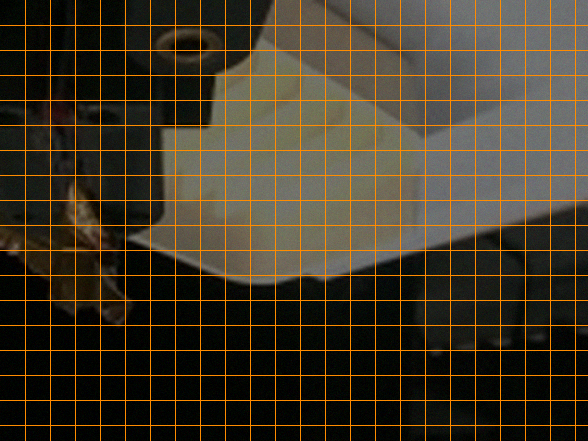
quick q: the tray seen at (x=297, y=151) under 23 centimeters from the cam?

no

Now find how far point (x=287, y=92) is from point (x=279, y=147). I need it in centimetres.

4.0

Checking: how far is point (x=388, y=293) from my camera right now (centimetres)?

160.6

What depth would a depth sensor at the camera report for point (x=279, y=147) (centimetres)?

38.4

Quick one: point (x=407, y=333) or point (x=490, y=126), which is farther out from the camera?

point (x=407, y=333)

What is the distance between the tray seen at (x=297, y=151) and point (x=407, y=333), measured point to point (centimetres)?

125.3

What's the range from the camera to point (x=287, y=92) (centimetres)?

35.1

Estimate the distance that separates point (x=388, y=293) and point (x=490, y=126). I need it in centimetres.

116.3

